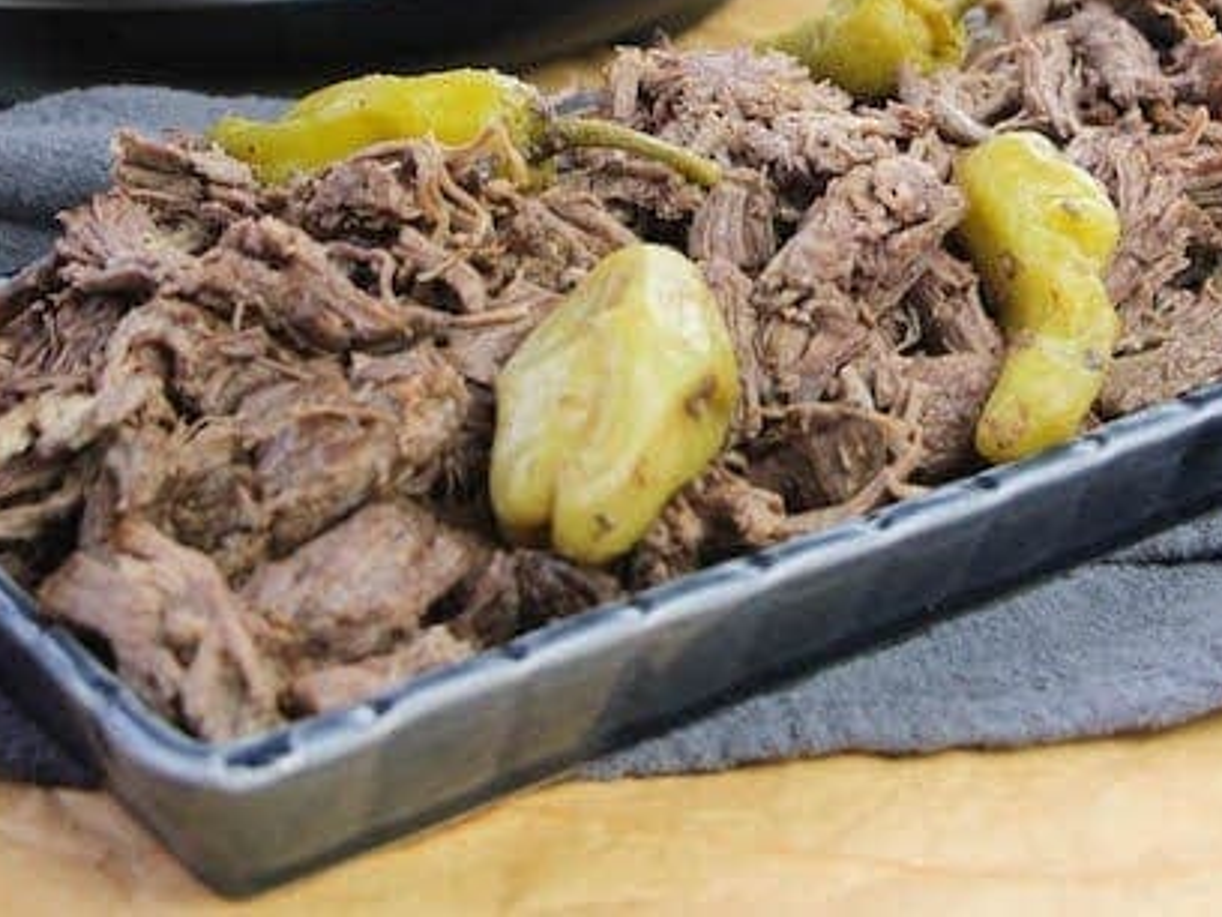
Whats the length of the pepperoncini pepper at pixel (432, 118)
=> 84 mm
